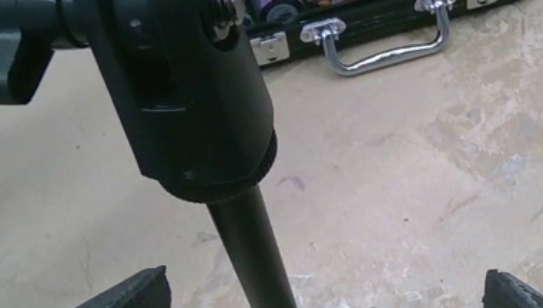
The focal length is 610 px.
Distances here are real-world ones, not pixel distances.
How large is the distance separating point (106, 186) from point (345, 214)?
0.579 feet

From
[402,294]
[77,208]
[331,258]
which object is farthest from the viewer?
[77,208]

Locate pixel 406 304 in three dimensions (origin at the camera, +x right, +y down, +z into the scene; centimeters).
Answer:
(8.0, 8.9, 35.1)

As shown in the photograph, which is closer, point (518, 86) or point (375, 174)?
point (375, 174)

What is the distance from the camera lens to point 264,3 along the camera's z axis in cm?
50.2

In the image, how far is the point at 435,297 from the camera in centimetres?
35.0

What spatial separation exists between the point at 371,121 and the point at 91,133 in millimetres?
217

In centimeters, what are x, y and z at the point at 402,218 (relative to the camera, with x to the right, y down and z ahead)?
(8.6, 4.2, 39.1)

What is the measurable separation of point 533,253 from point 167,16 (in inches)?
12.20

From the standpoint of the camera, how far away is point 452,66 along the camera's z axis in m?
0.478

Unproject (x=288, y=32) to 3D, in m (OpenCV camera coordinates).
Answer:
(0.015, -0.094, 0.484)

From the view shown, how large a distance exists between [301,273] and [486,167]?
0.480ft

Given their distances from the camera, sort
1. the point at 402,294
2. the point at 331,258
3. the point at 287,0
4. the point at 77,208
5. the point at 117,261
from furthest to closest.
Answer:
the point at 287,0, the point at 77,208, the point at 117,261, the point at 331,258, the point at 402,294

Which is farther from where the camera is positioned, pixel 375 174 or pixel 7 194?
pixel 7 194

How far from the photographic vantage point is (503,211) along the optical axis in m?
0.379

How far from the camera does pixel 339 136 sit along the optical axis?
449 millimetres

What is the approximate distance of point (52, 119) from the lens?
519 millimetres

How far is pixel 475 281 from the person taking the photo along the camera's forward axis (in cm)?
35.1

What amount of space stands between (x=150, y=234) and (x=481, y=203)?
0.221m

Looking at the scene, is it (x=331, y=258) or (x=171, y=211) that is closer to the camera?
(x=331, y=258)

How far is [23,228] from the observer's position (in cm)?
44.7

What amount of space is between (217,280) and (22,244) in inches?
5.62

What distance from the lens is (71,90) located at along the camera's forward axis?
21.22 inches
